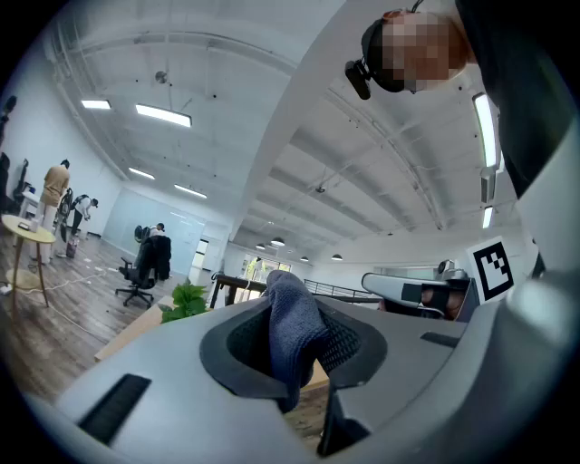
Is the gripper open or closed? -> The gripper is closed around a piece of dark cloth.
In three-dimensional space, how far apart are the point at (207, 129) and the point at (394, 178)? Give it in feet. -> 15.0 ft
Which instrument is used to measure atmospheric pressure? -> A barometer
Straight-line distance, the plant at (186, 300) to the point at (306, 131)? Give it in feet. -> 9.6 ft
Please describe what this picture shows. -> A wide-angle view from a gripper shows its jaws around a dark bluish-grey cloth in a large white room, with a person leaning in at the upper right and several people in the background on the left.
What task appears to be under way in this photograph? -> A piece of dark cloth is being picked up or moved with a gripper.
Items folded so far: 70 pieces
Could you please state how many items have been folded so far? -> A total of 70 pieces have been folded so far.
